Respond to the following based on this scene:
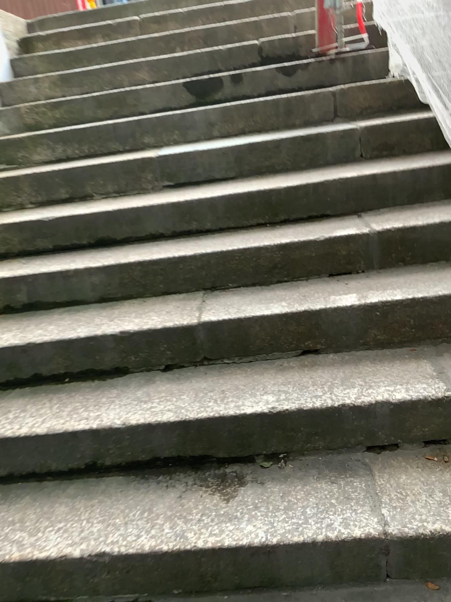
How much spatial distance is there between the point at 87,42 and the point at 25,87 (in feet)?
2.50

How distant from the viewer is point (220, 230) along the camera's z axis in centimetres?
232

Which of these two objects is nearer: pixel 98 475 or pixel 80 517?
pixel 80 517

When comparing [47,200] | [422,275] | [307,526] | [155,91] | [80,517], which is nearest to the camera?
[307,526]

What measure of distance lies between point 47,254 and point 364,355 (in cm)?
156

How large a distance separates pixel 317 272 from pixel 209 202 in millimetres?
632

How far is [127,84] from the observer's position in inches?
135

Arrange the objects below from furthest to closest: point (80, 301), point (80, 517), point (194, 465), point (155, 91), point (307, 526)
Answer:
point (155, 91), point (80, 301), point (194, 465), point (80, 517), point (307, 526)

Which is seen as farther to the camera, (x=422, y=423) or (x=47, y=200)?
(x=47, y=200)

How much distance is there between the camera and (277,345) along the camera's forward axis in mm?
1833

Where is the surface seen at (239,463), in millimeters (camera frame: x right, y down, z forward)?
(49, 549, 1629)

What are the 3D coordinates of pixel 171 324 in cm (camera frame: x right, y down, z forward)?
(-20, 11, 188)

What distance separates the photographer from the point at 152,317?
1.99 metres

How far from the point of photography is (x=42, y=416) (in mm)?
1726

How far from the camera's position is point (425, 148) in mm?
2512

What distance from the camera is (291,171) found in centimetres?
252

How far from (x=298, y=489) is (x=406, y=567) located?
1.12 feet

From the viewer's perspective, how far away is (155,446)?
1623 millimetres

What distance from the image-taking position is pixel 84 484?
1637mm

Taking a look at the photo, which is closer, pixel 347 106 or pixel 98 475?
pixel 98 475

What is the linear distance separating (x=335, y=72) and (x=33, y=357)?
2483mm

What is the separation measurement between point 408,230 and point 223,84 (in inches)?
72.7

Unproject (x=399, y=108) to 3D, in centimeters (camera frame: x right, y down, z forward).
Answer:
(96, -102, 274)
